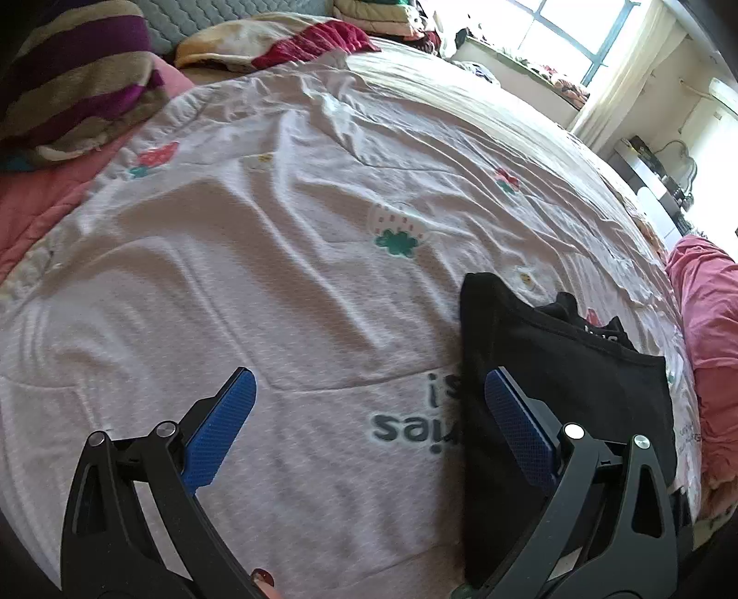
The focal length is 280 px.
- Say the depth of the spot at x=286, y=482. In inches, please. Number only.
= 4.8
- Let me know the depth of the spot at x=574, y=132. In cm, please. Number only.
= 183.0
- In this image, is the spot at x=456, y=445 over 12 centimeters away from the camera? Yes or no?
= yes
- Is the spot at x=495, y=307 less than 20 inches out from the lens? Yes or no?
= yes
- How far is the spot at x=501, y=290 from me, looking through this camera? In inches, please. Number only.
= 7.5
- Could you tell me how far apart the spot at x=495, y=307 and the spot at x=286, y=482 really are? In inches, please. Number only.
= 6.8
